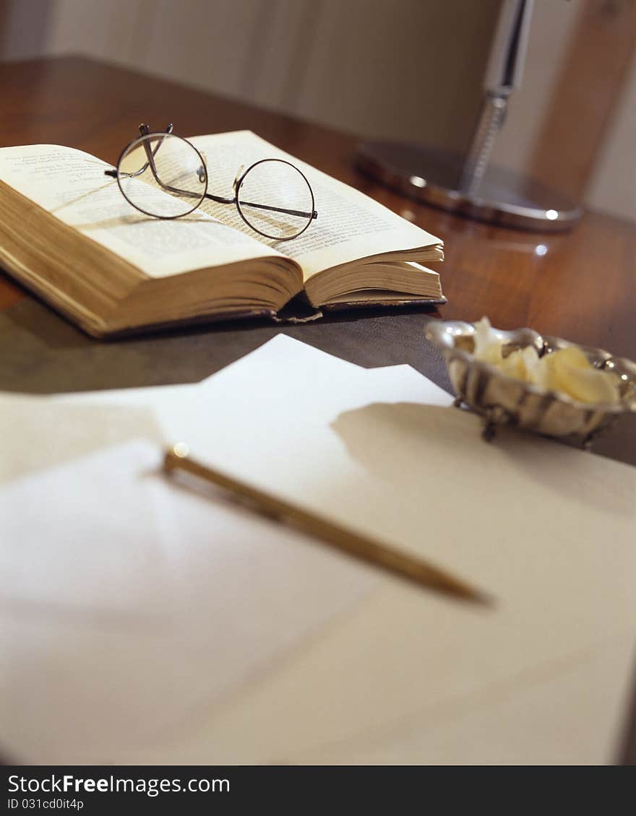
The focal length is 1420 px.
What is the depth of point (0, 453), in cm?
60.5
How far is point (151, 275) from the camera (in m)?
0.696
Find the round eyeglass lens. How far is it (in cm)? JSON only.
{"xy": [162, 175], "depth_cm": 83.4}
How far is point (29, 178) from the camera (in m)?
0.774
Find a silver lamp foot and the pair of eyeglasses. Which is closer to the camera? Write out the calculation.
Silver lamp foot: pixel (459, 196), depth ≈ 111.4 cm
Pair of eyeglasses: pixel (188, 180), depth ≈ 82.9 cm
Compare the depths: 82.9 < 111.4
Closer to the camera: pair of eyeglasses
